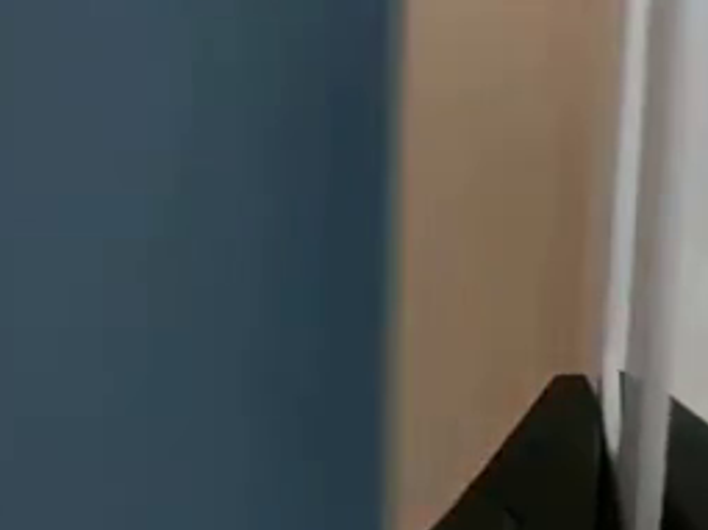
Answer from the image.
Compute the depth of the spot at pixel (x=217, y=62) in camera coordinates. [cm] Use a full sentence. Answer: The distance between the lens and the spot at pixel (x=217, y=62) is 33.0 centimeters.
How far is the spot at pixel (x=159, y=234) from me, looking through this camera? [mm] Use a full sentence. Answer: The distance from the camera to the spot at pixel (x=159, y=234) is 320 millimeters.
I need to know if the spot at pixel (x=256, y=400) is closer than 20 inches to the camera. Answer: Yes.
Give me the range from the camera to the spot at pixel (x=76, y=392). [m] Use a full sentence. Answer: Measured from the camera, the spot at pixel (x=76, y=392) is 0.309 meters away.
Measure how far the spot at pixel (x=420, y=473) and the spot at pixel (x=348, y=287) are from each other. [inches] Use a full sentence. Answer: The spot at pixel (x=348, y=287) lies at a distance from the spot at pixel (x=420, y=473) of about 6.1 inches.
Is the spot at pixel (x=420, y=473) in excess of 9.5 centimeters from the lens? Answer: Yes.
